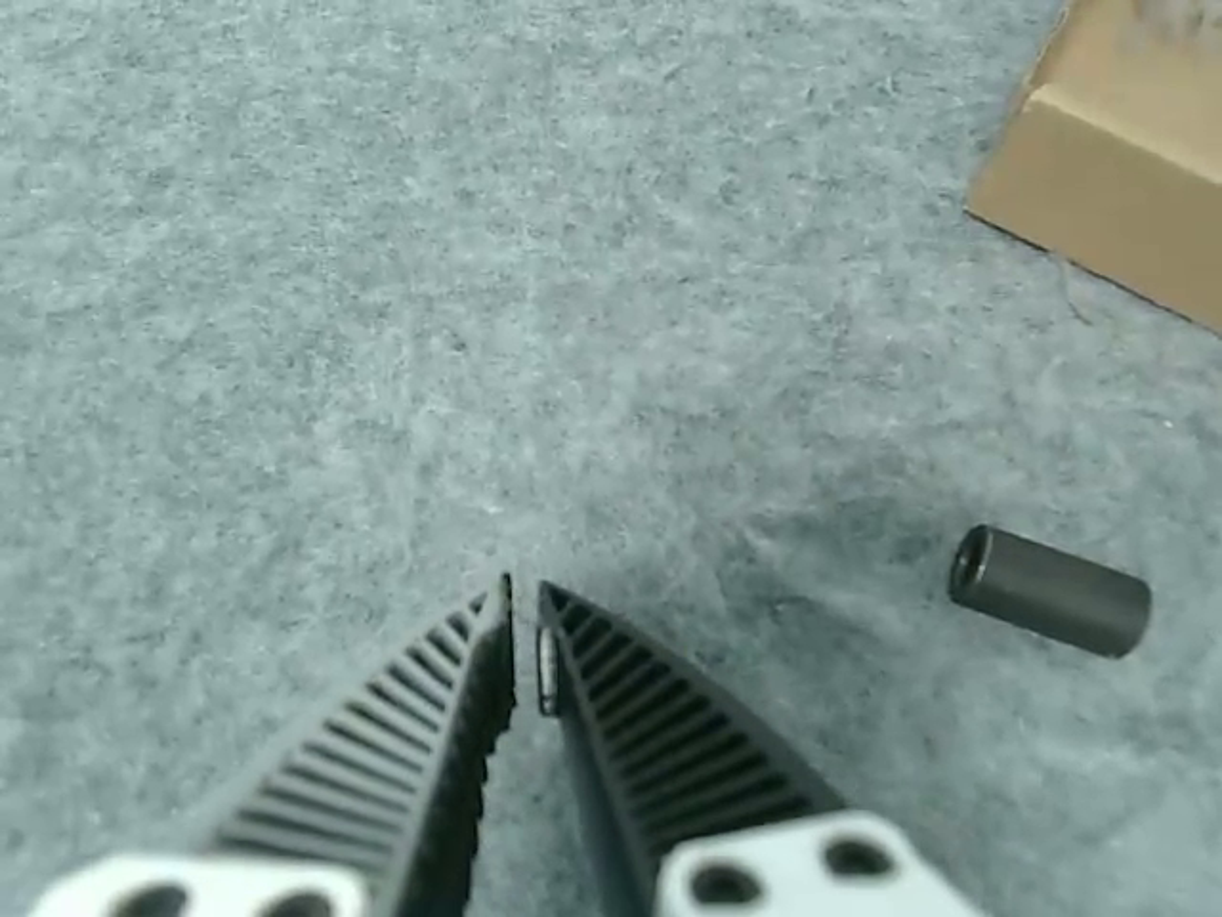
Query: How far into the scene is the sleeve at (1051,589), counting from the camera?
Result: 16.9 centimetres
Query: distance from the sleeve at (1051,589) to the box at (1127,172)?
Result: 9.5 centimetres
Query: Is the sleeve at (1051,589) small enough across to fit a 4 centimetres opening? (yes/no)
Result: Yes
